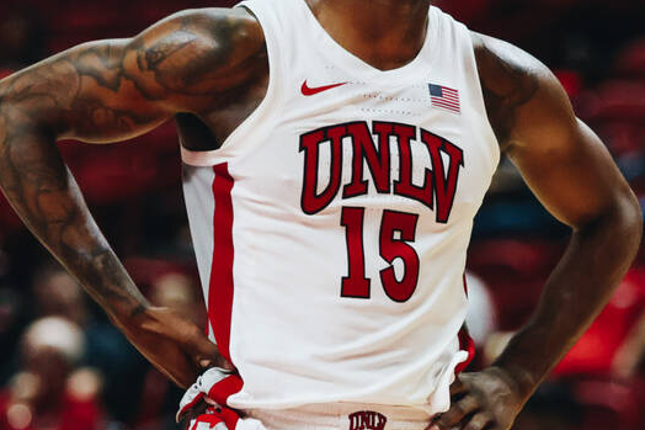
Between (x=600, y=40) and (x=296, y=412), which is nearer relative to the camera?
(x=296, y=412)

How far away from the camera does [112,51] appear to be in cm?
602

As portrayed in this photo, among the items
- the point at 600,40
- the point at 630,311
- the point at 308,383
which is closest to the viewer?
the point at 308,383

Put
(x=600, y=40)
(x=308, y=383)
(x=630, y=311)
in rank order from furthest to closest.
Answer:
(x=600, y=40), (x=630, y=311), (x=308, y=383)

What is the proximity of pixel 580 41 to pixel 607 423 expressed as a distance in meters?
7.88

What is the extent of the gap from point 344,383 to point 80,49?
0.73m

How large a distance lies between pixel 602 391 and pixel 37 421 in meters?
2.57

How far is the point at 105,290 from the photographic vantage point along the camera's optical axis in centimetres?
601

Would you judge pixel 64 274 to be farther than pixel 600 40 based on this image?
No

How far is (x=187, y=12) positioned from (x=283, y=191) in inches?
15.0

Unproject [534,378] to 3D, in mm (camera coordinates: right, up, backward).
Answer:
(368, -284, -6484)

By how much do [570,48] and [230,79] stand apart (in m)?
17.3

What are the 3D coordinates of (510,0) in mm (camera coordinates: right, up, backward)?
(1195, 1364, -23827)

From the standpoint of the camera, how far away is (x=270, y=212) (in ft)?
19.5

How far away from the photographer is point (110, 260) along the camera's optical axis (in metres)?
6.10

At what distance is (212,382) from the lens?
234 inches

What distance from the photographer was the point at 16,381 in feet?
57.3

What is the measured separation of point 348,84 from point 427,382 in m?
0.49

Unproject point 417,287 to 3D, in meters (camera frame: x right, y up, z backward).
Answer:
(0.15, -0.12, -6.02)

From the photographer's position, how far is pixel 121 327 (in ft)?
20.3

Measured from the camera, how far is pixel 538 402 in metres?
15.4

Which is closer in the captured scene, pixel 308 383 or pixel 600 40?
pixel 308 383

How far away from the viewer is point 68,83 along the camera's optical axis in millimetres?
6001
